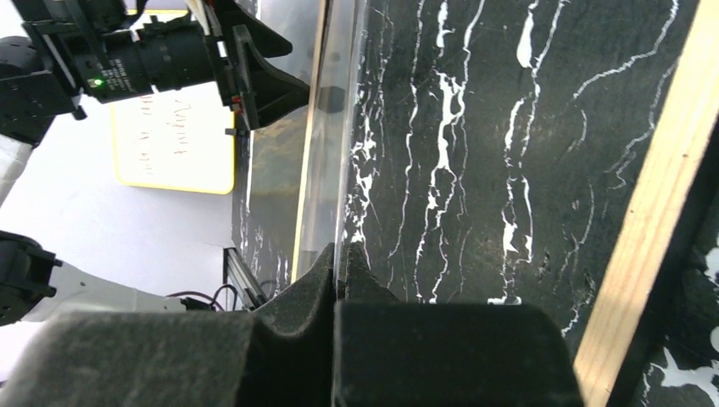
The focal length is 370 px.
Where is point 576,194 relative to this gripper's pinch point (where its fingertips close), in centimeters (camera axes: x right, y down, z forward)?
(10.6, -2.3, 1.7)

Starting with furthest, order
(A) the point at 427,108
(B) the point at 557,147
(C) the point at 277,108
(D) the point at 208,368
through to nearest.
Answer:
(C) the point at 277,108, (A) the point at 427,108, (B) the point at 557,147, (D) the point at 208,368

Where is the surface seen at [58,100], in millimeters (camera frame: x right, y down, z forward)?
(-251, -89, 303)

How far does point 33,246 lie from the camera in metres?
0.445

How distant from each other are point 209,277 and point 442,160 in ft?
2.786

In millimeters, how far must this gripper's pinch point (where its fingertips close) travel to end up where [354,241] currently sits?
198

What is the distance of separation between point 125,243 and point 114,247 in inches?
0.88

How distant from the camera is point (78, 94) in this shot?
314 millimetres

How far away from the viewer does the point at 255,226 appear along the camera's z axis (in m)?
0.675

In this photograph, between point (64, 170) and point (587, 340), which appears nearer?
point (587, 340)

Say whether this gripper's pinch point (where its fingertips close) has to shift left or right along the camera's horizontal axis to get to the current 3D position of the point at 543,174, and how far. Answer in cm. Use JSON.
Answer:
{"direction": "right", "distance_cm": 9.8}

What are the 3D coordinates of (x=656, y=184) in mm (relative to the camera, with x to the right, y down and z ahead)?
(112, -9, 138)

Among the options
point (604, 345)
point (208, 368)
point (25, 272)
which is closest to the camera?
point (208, 368)

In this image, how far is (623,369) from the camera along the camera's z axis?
14.9 centimetres

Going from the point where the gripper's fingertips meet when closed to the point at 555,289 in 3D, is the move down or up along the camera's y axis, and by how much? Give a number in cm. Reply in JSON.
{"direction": "down", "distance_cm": 2.2}

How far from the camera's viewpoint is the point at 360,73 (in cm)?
33.5

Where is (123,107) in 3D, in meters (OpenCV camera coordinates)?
(-0.487, -0.206, 0.750)

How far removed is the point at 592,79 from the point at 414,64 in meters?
0.134

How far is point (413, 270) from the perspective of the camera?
0.272 metres

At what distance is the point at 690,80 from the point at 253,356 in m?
0.169

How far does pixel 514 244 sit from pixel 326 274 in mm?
128

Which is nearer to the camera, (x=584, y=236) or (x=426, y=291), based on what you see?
(x=584, y=236)

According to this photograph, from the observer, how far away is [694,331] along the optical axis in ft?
0.426

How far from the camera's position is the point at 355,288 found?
9.4cm

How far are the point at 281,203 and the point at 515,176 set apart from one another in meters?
0.394

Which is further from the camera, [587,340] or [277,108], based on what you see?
[277,108]

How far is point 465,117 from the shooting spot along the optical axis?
0.225 meters
